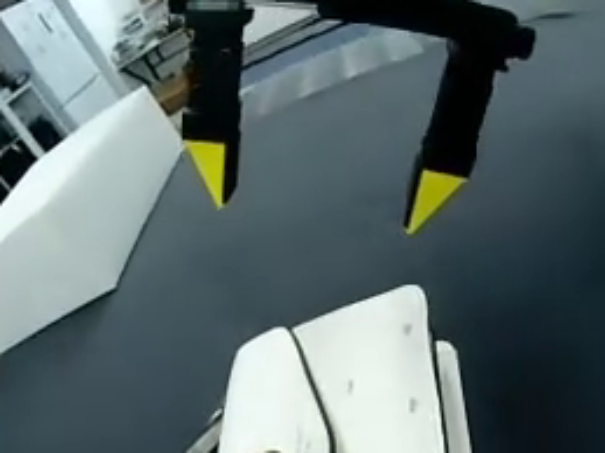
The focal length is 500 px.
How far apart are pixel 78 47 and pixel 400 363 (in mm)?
5453

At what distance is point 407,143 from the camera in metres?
0.519

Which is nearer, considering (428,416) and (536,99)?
(428,416)

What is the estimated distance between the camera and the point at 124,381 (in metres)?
0.440

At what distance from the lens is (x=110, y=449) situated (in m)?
0.378

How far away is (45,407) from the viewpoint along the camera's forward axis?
1.600 feet

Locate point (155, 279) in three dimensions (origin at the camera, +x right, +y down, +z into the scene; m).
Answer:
(-0.172, 0.055, 0.561)

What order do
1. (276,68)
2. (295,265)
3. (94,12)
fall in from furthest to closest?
(94,12) → (276,68) → (295,265)

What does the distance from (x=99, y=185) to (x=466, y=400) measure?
1.811 ft

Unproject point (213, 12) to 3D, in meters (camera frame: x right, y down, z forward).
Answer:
(-0.039, -0.093, 0.197)

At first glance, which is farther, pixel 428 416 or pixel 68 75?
pixel 68 75

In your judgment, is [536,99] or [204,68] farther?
[536,99]

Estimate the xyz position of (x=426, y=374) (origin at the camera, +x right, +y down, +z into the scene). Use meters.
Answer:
(0.059, 0.070, 0.223)

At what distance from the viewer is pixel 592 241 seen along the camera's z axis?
11.99 inches

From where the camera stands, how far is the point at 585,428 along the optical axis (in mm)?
210

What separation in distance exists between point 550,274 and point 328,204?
0.803 ft

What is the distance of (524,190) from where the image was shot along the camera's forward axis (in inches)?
14.89

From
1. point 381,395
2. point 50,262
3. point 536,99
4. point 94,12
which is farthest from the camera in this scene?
point 94,12

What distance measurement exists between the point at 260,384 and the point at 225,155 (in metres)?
0.129

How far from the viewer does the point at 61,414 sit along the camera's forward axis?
460 millimetres

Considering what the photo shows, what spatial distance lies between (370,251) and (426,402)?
0.205 m

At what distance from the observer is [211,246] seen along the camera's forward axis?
1.800 ft

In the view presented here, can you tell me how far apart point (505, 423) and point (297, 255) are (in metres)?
0.257
